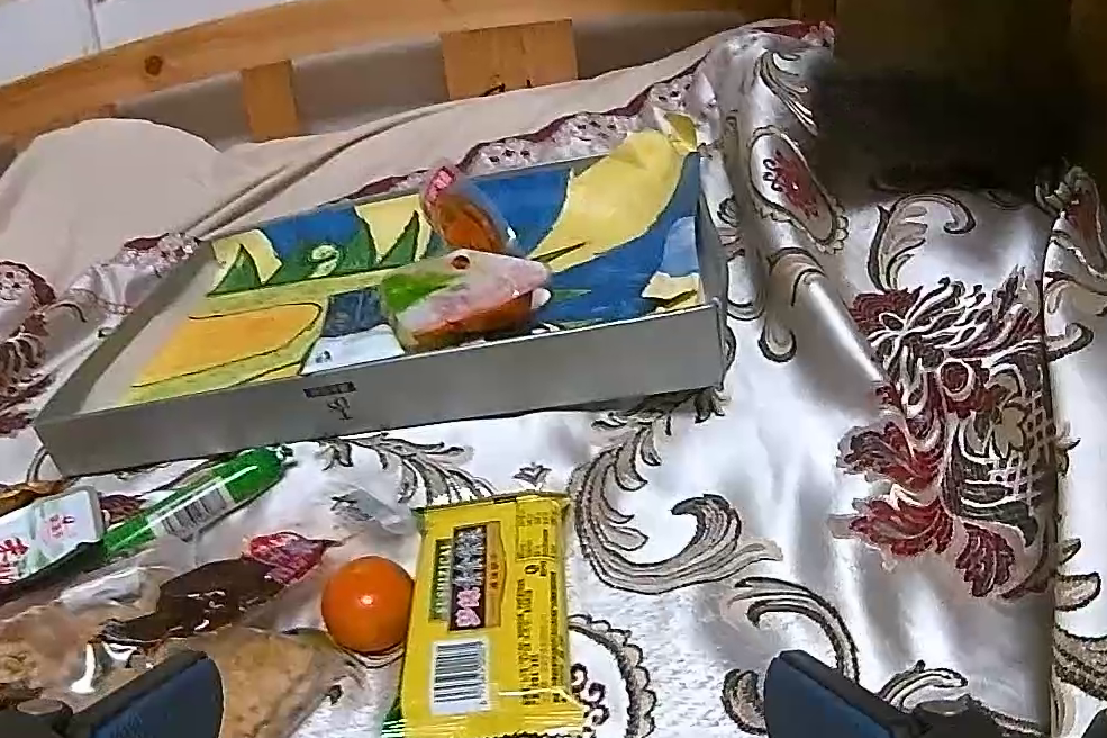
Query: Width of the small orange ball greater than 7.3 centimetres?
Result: No.
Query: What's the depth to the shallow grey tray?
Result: 36.1 centimetres.
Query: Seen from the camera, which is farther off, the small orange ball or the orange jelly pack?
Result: The orange jelly pack.
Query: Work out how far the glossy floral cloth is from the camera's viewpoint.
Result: 27.0 centimetres.
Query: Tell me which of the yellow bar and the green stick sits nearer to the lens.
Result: The yellow bar.
